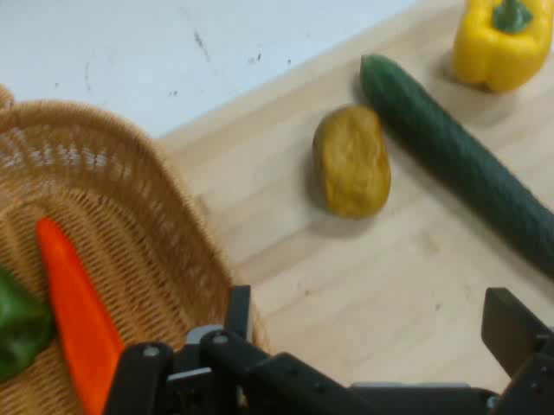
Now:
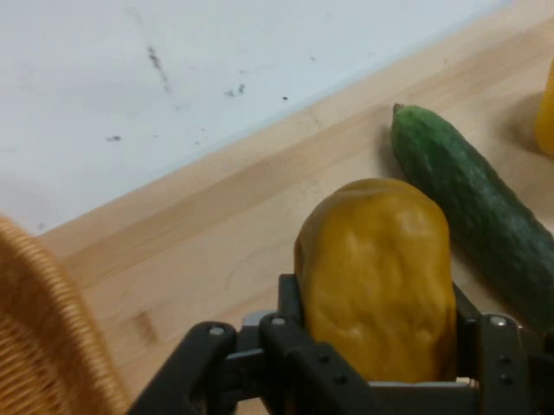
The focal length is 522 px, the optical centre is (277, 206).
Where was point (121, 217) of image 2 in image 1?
[183, 140]
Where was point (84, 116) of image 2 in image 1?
[154, 79]
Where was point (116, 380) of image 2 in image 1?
[196, 203]
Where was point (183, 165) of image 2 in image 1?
[222, 106]
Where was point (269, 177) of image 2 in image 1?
[280, 110]
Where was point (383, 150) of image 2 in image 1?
[356, 88]
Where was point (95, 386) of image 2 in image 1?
[184, 204]
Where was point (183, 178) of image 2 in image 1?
[222, 114]
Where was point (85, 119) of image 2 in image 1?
[154, 81]
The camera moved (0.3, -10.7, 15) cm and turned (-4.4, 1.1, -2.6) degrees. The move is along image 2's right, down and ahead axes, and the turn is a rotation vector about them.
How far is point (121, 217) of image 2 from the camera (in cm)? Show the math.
In image 1: (183, 140)
Lens distortion: small
With the camera's turn undone = (183, 140) rotated by (4.4, -1.1, 2.6) degrees = (175, 94)
Disparity in y = 94 - 217 = -123 px
Pixels from centre = 94 - 206 = -112 px
Depth = (focal length * move down - pixels from centre * move ahead) / disparity = (522 * (-10.7) - (-112) * 15) / (-123) = (-5585.4 - (-1680)) / (-123) = -3905.4 / (-123) = 31.8 cm
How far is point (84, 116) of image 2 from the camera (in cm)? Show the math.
In image 1: (154, 79)
Lens distortion: small
With the camera's turn undone = (154, 79) rotated by (4.4, -1.1, 2.6) degrees = (147, 29)
Disparity in y = 29 - 116 = -87 px
Pixels from centre = 29 - 206 = -177 px
Depth = (focal length * move down - pixels from centre * move ahead) / disparity = (522 * (-10.7) - (-177) * 15) / (-87) = (-5585.4 - (-2655)) / (-87) = -2930.4 / (-87) = 33.7 cm
